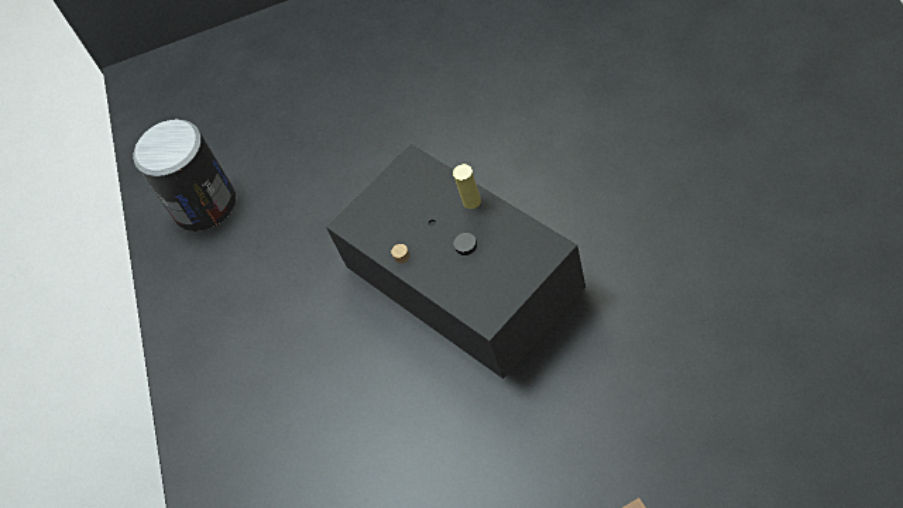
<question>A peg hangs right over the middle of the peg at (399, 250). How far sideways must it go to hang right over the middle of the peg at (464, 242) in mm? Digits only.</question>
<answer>62</answer>
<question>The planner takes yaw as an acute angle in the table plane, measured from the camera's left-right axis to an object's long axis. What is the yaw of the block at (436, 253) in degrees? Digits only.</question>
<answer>42</answer>
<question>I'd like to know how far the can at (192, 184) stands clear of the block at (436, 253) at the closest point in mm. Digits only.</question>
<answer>161</answer>
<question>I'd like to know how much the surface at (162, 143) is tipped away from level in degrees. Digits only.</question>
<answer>0</answer>
